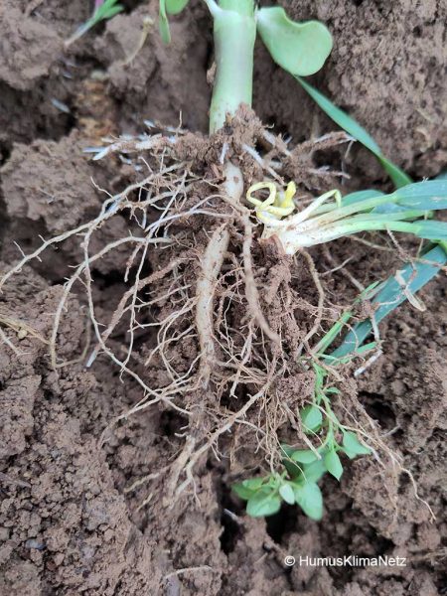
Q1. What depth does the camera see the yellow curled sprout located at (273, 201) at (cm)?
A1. 19.1 centimeters

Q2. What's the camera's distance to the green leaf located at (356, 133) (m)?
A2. 0.206 meters

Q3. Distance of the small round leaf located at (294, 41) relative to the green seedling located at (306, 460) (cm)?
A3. 11.0 centimeters

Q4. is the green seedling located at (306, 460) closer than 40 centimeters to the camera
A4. Yes

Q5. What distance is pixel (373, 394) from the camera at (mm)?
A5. 203 millimeters

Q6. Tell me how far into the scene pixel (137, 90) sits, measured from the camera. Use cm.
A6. 21.5 centimeters

